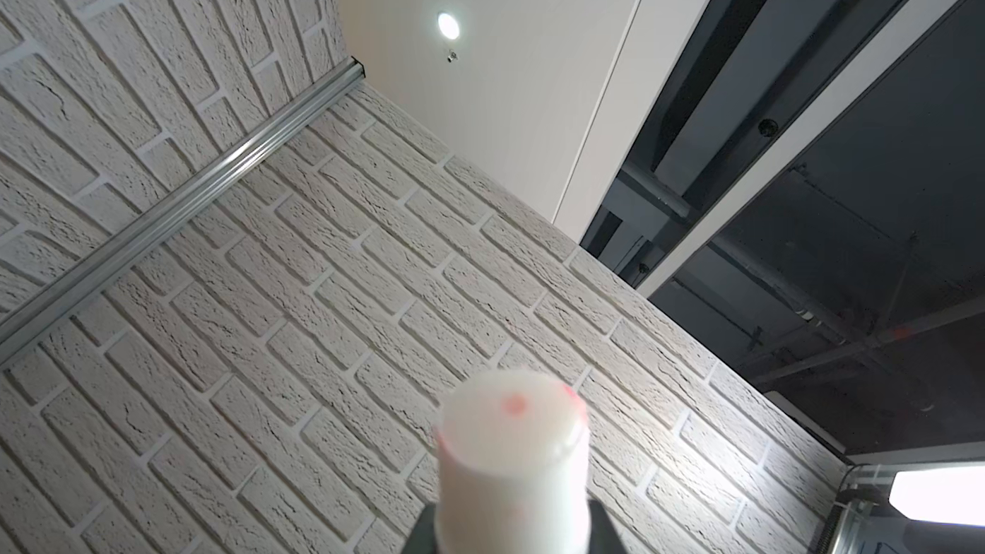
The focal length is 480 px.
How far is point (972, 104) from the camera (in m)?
1.66
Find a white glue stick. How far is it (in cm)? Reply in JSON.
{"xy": [511, 518], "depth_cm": 6.5}
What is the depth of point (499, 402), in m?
0.07
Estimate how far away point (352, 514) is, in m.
0.58
